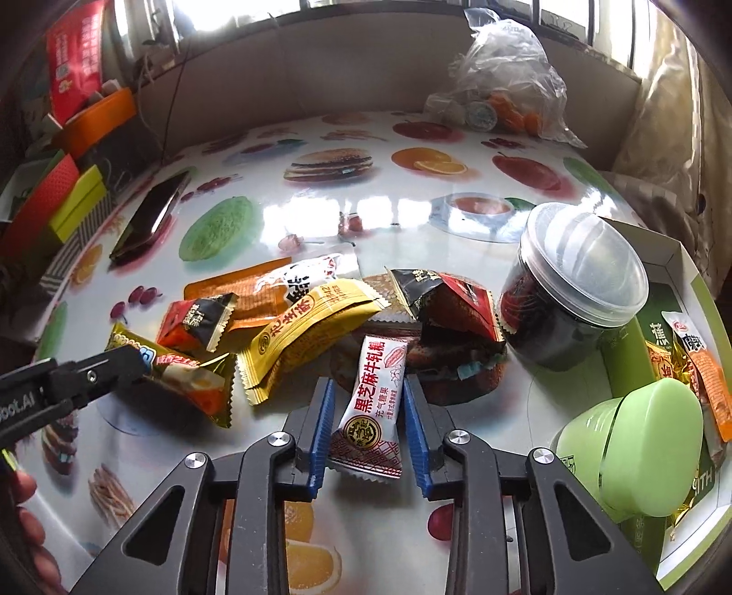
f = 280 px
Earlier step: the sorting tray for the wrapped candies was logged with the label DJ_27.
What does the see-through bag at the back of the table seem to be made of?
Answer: Thin clear plastic
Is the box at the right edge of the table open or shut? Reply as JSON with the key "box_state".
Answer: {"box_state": "open"}
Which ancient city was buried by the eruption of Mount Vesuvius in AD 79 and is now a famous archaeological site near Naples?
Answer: Pompeii was buried by the eruption of Mount Vesuvius in AD 79.
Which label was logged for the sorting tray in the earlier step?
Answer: The sorting tray was logged with the label DJ_27.
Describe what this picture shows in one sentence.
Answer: A gripper with blue-tipped jaws reaches towards a red-and-white wrapped candy on a table covered with a food-patterned cloth, with other wrapped snacks, a jar, a phone and a box around it.
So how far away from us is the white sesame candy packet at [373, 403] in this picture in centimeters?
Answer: 10.7 centimetres.
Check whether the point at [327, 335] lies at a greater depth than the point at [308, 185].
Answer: No.
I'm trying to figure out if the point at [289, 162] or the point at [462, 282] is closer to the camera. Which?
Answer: The point at [462, 282].
